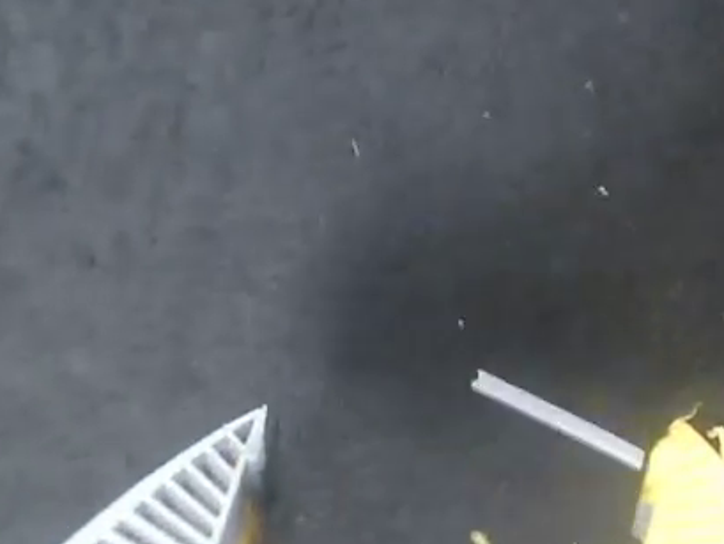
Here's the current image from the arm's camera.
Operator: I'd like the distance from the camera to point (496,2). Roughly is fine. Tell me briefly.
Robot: 0.12 m or so.
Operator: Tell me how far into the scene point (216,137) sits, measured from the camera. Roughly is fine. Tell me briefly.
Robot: About 0.13 m.
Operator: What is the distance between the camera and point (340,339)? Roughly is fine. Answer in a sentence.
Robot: Its depth is about 0.14 m.
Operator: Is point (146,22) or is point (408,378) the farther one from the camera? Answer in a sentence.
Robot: That's point (408,378).
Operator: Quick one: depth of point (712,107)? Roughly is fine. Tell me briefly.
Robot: Around 0.12 m.
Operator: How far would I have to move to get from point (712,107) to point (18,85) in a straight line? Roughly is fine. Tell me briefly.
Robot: Somewhere around 0.11 m.
